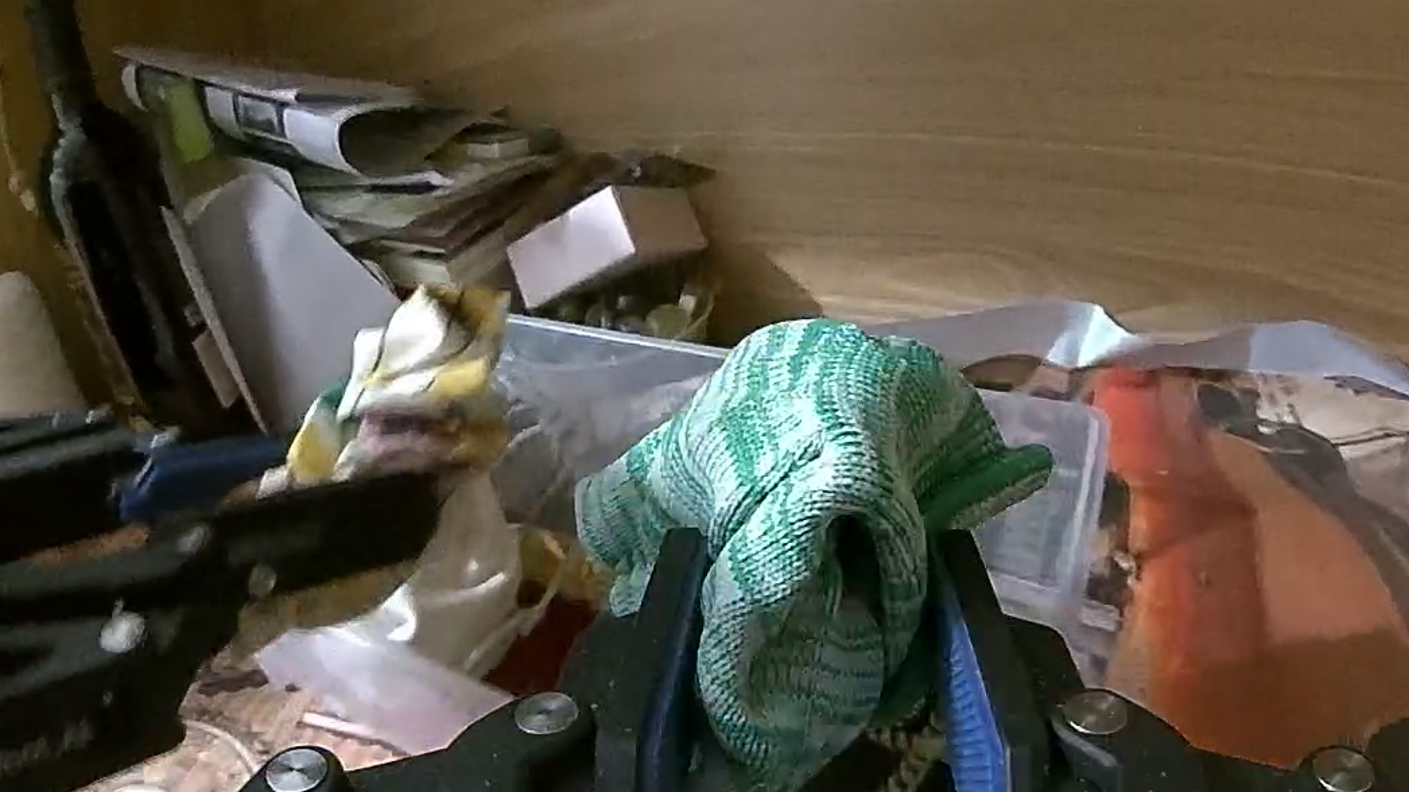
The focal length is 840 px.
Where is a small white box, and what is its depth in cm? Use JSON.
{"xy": [620, 232], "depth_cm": 36.2}
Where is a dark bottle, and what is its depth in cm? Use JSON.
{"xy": [111, 249], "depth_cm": 28.9}
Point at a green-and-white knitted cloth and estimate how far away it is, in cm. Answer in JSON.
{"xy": [837, 443], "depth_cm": 9.1}
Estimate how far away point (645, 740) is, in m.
0.07
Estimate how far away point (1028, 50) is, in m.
0.33
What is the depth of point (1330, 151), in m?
0.30
